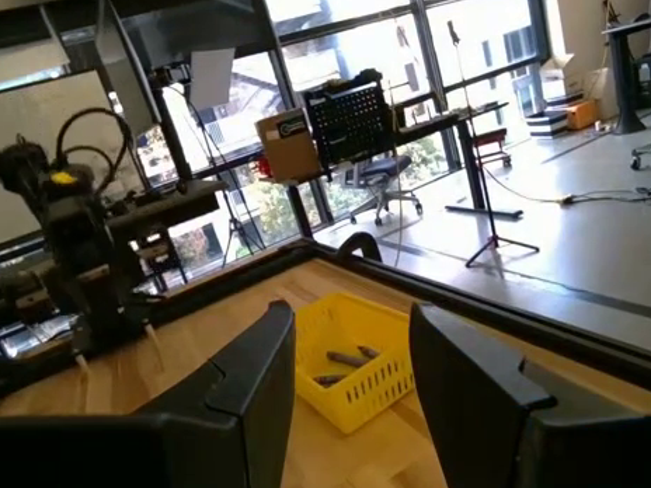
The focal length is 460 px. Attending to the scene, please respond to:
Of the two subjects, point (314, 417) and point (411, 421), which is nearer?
point (411, 421)

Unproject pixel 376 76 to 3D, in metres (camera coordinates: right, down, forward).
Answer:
(0.281, -0.927, 2.518)

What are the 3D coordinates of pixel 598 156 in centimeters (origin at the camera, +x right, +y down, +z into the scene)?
(229.8, -74.0, 386.0)

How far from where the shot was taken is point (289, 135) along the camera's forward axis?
8.064 ft

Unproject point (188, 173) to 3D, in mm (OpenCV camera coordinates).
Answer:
(-499, -258, 1647)

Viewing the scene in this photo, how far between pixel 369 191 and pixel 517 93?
227.3 centimetres

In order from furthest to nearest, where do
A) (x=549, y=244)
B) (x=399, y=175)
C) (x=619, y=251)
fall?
(x=399, y=175), (x=549, y=244), (x=619, y=251)

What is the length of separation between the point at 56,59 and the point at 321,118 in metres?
2.185

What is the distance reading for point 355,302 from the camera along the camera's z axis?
47.8 centimetres

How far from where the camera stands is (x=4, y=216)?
2.846 meters

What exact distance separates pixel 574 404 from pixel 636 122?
5092mm

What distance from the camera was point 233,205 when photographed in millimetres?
3598

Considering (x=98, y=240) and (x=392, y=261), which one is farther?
(x=392, y=261)

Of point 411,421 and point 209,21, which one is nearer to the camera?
point 411,421

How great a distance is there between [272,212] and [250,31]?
1.524 meters

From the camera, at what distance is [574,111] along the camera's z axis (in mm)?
4759

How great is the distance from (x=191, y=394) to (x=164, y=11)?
404.5cm

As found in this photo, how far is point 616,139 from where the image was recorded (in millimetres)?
4195

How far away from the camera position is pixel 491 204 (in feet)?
11.688

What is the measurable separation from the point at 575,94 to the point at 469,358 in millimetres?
5890

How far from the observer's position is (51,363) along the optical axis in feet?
2.236

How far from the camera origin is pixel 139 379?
1.906ft

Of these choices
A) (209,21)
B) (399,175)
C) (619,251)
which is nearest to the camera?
(619,251)
